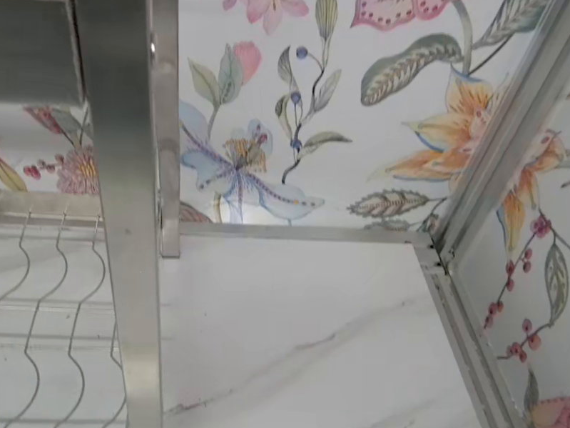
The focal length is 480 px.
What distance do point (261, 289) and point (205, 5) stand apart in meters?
0.279

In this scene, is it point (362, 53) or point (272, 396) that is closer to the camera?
point (272, 396)

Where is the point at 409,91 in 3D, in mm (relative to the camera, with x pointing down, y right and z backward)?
(-122, 131, -558)

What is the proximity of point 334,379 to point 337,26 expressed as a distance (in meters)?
0.329

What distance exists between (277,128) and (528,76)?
26.2cm

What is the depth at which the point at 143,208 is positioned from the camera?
17.0 cm

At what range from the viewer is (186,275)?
20.97 inches

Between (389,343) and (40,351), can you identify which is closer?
(40,351)

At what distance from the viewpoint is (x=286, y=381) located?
45.8cm

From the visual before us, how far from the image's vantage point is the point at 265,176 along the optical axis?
0.616m

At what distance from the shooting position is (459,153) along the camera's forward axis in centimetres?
61.2

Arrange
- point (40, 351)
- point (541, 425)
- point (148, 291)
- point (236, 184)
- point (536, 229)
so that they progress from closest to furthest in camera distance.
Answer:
1. point (148, 291)
2. point (40, 351)
3. point (541, 425)
4. point (536, 229)
5. point (236, 184)

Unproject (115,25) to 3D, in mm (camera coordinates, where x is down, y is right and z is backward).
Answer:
(-47, -47, -131)

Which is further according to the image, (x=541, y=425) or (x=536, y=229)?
(x=536, y=229)

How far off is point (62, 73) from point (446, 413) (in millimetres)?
453

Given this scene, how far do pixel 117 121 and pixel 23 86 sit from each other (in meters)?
0.028

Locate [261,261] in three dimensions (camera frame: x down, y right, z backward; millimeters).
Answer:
(55, -32, -566)

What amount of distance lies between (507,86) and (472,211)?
0.144 metres

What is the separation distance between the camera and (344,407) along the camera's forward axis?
1.474 ft

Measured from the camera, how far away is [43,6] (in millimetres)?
124

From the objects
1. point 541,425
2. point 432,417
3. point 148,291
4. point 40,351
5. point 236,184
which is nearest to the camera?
point 148,291

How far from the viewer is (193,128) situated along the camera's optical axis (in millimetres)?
564

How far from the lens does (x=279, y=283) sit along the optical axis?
0.549 metres
